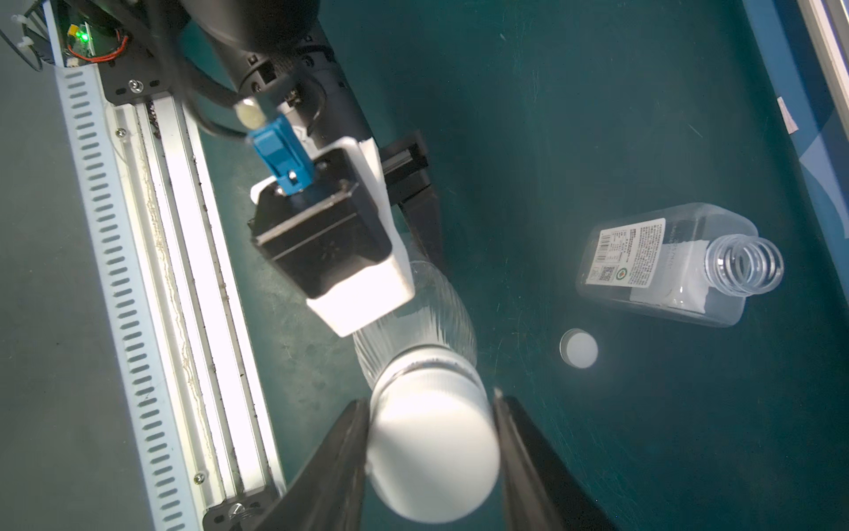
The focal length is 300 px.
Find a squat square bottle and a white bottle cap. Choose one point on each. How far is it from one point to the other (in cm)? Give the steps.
Squat square bottle: at (666, 267), depth ≈ 23.8 cm
White bottle cap: at (431, 441), depth ≈ 8.5 cm
Offset in the image plane ≈ 19.4 cm
Depth offset = 23.8 - 8.5 = 15.3 cm
Total distance = √(offset in the image plane² + depth offset²) = √(19.4² + 15.3²) = 24.7 cm
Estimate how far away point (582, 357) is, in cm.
34.1
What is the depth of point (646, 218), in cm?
27.7
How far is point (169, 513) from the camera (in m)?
0.31
